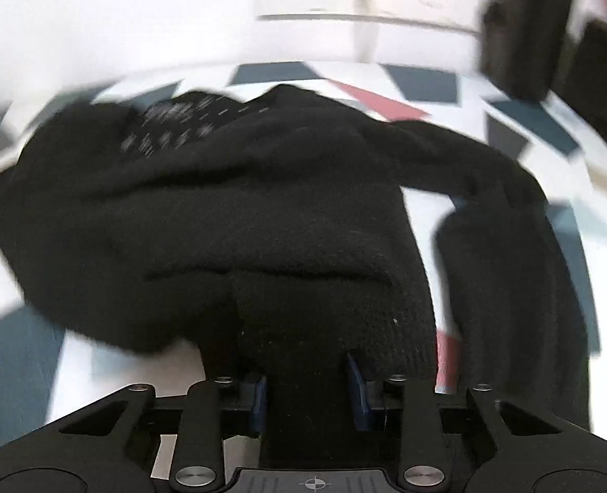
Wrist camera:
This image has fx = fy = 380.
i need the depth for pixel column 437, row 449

Its depth is about 6.1 centimetres.

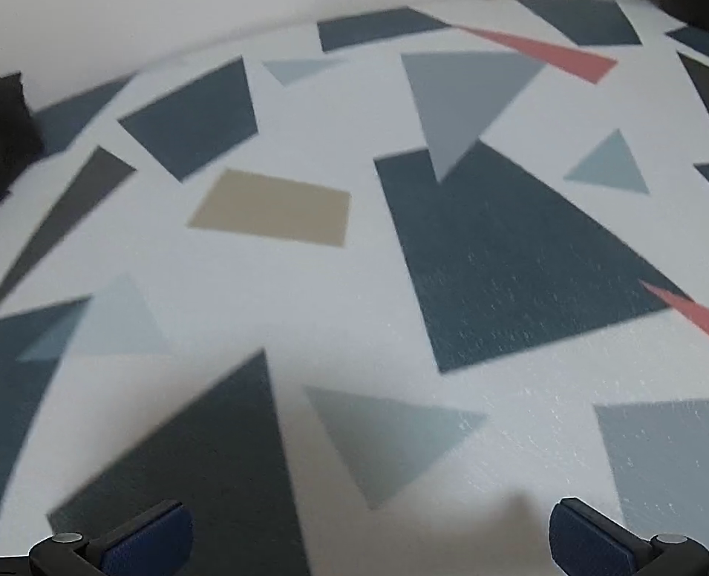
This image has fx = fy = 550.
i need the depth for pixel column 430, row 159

Its depth is about 29.5 centimetres.

